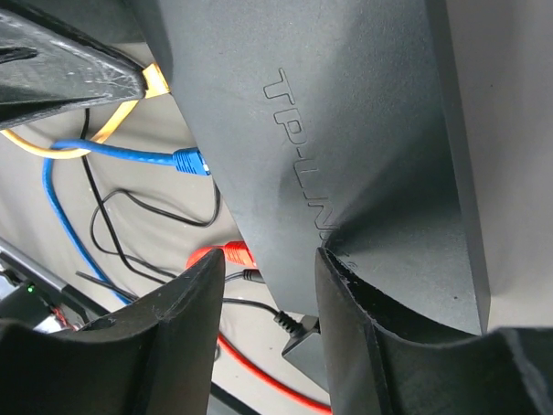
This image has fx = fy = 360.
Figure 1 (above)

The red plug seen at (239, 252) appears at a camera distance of 0.202 m.
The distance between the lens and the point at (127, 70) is 0.128 m.
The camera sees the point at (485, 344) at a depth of 0.036 m.
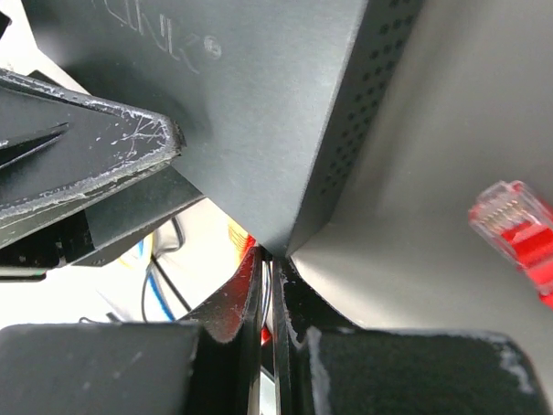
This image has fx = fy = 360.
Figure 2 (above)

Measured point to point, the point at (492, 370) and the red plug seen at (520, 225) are 0.060 m apart.
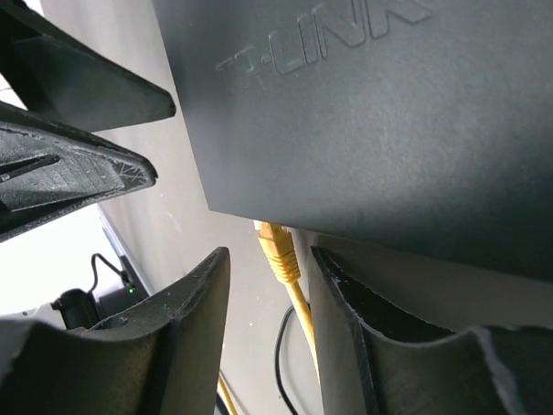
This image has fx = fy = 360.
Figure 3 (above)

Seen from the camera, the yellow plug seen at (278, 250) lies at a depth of 0.147 m.
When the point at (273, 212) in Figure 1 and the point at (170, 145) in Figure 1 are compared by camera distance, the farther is the point at (170, 145) in Figure 1.
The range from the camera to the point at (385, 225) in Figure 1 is 0.126 m.
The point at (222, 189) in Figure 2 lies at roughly 0.119 m from the camera.
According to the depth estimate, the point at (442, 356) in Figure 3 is 0.040 m from the camera.
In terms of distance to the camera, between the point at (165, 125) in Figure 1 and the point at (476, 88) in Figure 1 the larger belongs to the point at (165, 125) in Figure 1.
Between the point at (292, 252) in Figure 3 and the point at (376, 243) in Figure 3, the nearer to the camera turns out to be the point at (376, 243) in Figure 3.
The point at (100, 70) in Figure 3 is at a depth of 0.178 m.
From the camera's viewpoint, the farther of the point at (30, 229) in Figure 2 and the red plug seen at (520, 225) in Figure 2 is the point at (30, 229) in Figure 2.
